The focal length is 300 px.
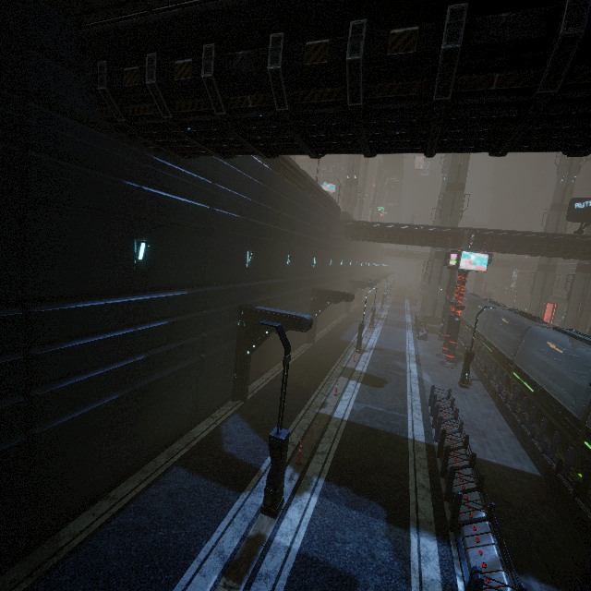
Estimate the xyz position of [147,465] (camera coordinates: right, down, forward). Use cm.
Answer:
(-506, 582, 1009)

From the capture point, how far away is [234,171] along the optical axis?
485 inches

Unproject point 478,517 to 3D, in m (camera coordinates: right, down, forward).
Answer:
(5.31, 6.44, 8.56)

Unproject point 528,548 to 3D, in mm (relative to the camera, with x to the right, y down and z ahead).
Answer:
(6719, 7305, 8516)

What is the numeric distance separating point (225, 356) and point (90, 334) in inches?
265

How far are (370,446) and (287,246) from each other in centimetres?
1254

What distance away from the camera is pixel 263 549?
7695 millimetres

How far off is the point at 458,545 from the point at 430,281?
37123 mm

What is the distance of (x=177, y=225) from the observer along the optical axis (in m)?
10.1

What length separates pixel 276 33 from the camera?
4852mm

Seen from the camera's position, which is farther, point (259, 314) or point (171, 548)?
point (259, 314)

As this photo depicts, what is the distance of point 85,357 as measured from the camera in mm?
7500

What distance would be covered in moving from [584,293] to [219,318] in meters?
44.2

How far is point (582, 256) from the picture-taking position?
90.2 ft

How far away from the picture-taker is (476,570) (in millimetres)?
6465

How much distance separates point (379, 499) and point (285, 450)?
3.93m

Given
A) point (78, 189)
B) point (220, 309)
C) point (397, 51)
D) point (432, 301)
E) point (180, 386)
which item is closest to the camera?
point (397, 51)

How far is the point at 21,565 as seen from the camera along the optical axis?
6738 millimetres

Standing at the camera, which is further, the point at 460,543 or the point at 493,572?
the point at 460,543

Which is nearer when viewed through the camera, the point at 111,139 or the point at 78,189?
the point at 78,189

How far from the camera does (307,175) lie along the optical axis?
2298cm

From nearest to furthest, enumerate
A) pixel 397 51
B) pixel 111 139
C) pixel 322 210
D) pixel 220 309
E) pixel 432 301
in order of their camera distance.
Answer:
pixel 397 51, pixel 111 139, pixel 220 309, pixel 322 210, pixel 432 301

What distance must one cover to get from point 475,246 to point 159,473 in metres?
32.6
